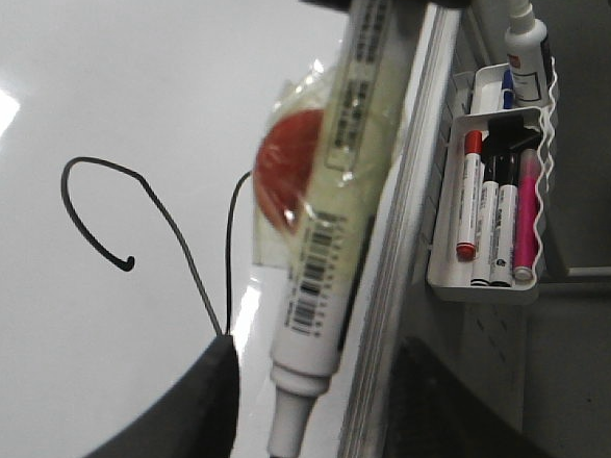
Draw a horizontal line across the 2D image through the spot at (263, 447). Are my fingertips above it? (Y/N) Y
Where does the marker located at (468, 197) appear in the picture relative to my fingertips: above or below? above
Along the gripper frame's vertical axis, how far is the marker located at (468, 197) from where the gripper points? 7.0 centimeters down
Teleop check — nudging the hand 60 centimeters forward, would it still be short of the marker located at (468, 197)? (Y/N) N
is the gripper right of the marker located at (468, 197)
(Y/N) N
